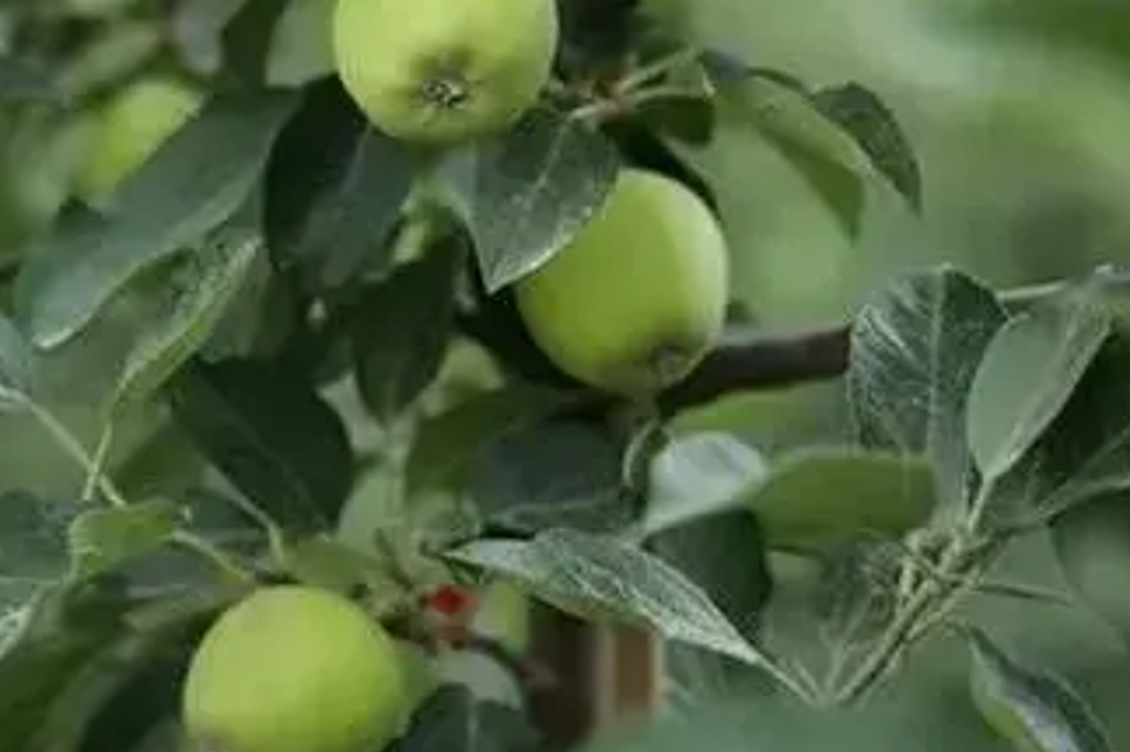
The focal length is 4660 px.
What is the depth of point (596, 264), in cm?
108.0
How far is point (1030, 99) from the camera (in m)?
0.680
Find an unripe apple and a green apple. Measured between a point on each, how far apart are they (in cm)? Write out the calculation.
Unripe apple: pixel (634, 288), depth ≈ 107.3 cm
Green apple: pixel (446, 29), depth ≈ 98.1 cm
Difference across the image ≈ 7.3 cm
Depth difference = 107.3 - 98.1 = 9.2 cm
Straight-line distance = √(difference across the image² + depth difference²) = √(7.3² + 9.2²) = 11.7 cm
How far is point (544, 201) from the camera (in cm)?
101.3
